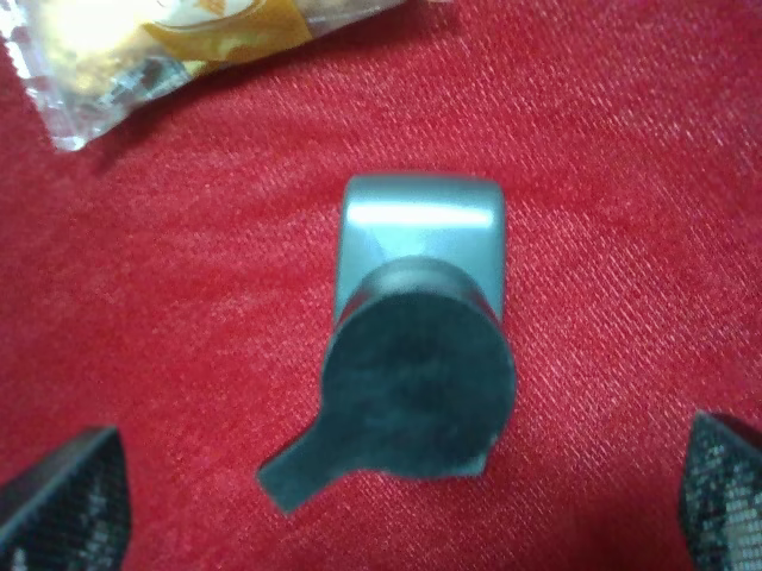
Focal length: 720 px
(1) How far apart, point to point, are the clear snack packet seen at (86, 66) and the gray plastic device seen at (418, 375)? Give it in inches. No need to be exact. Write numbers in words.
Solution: Six inches.
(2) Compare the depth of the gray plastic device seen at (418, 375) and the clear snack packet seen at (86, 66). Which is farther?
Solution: The clear snack packet.
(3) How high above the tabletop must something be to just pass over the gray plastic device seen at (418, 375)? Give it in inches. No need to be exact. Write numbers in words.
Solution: Five inches.
